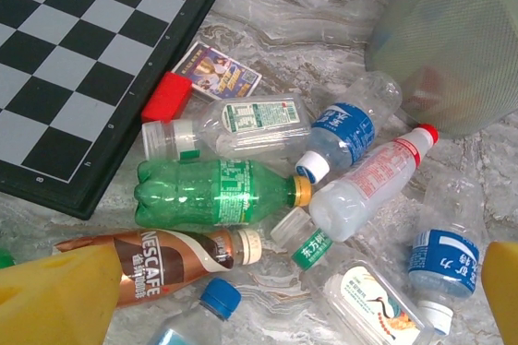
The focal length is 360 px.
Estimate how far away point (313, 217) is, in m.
0.361
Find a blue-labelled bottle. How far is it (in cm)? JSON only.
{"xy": [343, 131], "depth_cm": 37.5}
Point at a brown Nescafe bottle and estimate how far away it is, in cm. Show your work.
Location: (165, 253)
Endpoints: (156, 230), (166, 296)
Size in the image = √((166 − 156)² + (296 − 230)²) = 67 px
Actual size ≈ 5.2 cm
Depth = focal length × actual size ÷ size in the image = 360 × 5.2 ÷ 67 = 27.9 cm
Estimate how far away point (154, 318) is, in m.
0.308
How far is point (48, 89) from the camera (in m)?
0.330
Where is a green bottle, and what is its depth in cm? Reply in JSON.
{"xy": [216, 188], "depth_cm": 31.4}
